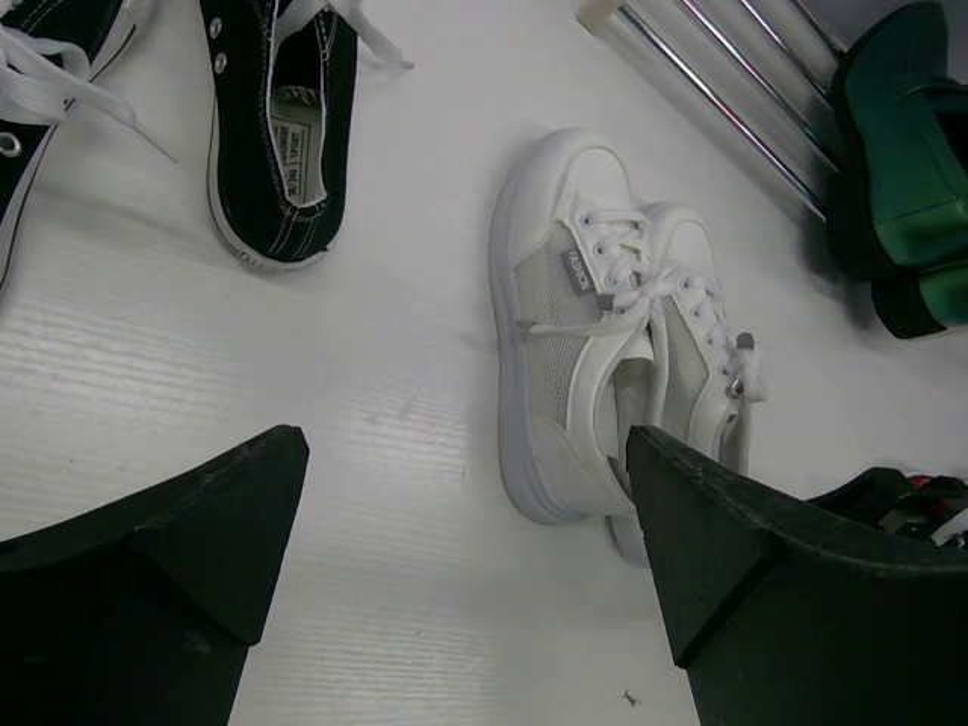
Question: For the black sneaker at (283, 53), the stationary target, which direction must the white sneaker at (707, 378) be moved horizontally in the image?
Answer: left

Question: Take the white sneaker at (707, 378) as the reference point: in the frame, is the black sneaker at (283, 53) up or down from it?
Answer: up

